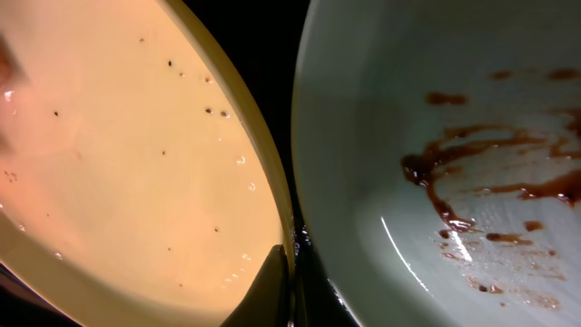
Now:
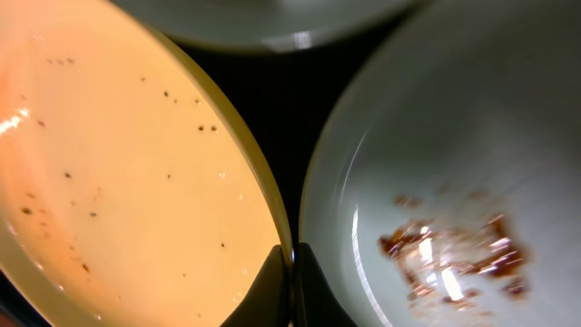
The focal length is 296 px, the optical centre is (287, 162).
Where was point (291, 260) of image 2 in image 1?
on the gripper
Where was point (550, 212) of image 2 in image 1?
out of view
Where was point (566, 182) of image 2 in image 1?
out of view
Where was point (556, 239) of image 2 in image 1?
out of view
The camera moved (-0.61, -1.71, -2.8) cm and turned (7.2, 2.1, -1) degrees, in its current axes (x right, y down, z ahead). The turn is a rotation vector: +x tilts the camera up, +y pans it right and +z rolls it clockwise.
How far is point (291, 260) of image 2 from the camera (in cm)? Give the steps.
Same point in image 1: it moves with the camera, so can't triangulate
Depth by eye ≈ 8.7 cm
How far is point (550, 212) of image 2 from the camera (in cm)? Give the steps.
Same point in image 1: out of view, so can't triangulate
Depth by eye ≈ 8.7 cm
